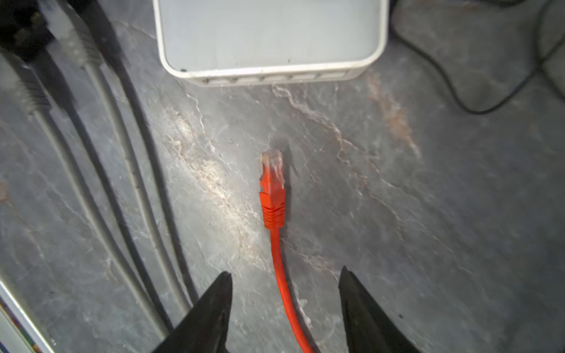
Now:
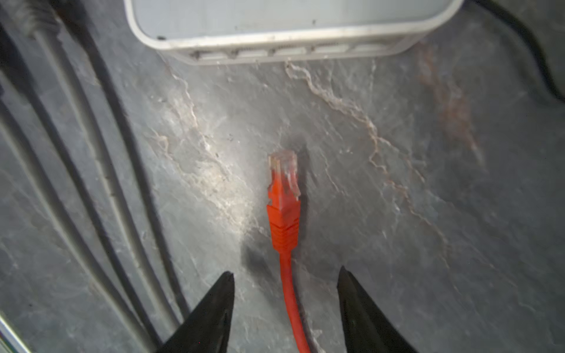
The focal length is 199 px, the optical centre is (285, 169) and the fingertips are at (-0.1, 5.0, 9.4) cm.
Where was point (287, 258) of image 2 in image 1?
[276, 236]
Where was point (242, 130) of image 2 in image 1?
[240, 135]
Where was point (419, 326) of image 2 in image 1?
[384, 291]
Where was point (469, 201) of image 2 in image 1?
[413, 186]
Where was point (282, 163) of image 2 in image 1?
[270, 158]
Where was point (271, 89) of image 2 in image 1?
[262, 104]
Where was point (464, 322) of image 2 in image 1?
[419, 286]
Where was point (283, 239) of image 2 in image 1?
[272, 218]
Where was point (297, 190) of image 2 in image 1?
[283, 179]
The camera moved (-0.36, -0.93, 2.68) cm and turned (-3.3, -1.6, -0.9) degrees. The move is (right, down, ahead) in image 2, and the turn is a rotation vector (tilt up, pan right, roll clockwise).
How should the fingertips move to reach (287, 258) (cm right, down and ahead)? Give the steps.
Same point in image 1: (276, 236)
Lens distortion: small
Corrected for the turn = (276, 236) rotated by (3.3, 1.6, 0.9) degrees = (281, 223)
Parallax in y = 223 − 258 = -35 px
Pixels from centre = 223 − 169 = 54 px
Depth = (focal length × move down − pixels from centre × move ahead) ÷ parallax = (199 × (-0.93) − 54 × 2.68) ÷ (-35) = (-185.07 − 144.72) ÷ (-35) = -329.79 ÷ (-35) = 9.4 cm
Right of the camera ≈ 0.1 cm
Down from the camera ≈ 4.0 cm
Offset = (right, down, depth) − fingertips = (0.1, 4.0, 9.4) − (-0.1, 5.0, 9.4) = (0.2, -1.0, 0.0) cm
Between the fingers? yes
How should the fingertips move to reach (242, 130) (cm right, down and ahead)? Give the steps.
Same point in image 1: (240, 135)
Lens distortion: small
Corrected for the turn = (240, 135) rotated by (3.3, 1.6, 0.9) degrees = (246, 123)
Parallax in y = 123 − 130 = -7 px, too small to triangulate
Depth by eye ≈ 9.1 cm
Right of the camera = (x − centre x) × depth ÷ focal length = (242 − 285) × 9.1 ÷ 199 = -2.0 cm
Down from the camera = (y − centre y) × depth ÷ focal length = (130 − 169) × 9.1 ÷ 199 = -1.8 cm
Offset = (right, down, depth) − fingertips = (-2.0, -1.8, 9.1) − (-0.1, 5.0, 9.4) = (-1.9, -6.8, -0.3) cm
Between the fingers? no
